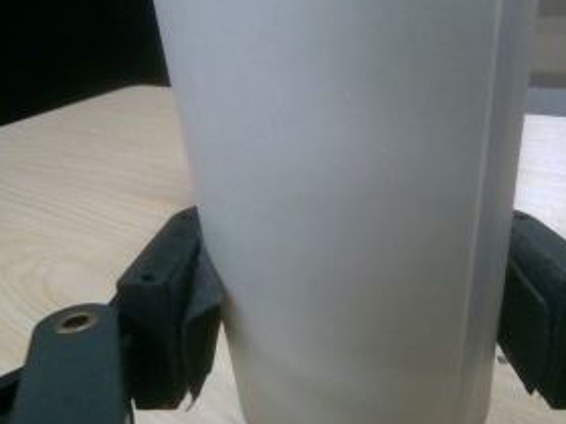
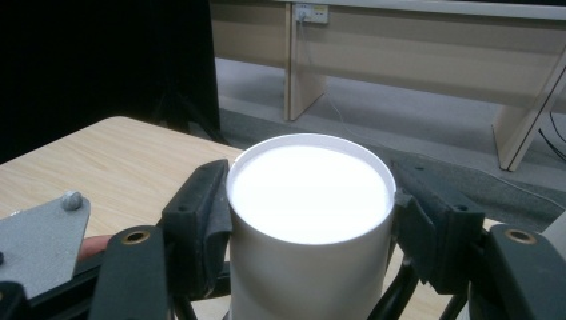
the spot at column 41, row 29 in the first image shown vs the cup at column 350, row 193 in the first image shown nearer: The cup at column 350, row 193 in the first image shown.
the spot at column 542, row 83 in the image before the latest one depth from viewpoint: 138.4 cm.
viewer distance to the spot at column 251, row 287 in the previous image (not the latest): 6.7 cm.
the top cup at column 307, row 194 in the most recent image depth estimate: 8.6 cm.
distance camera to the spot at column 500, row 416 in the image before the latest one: 14.3 cm.
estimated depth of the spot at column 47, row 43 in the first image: 122.1 cm.
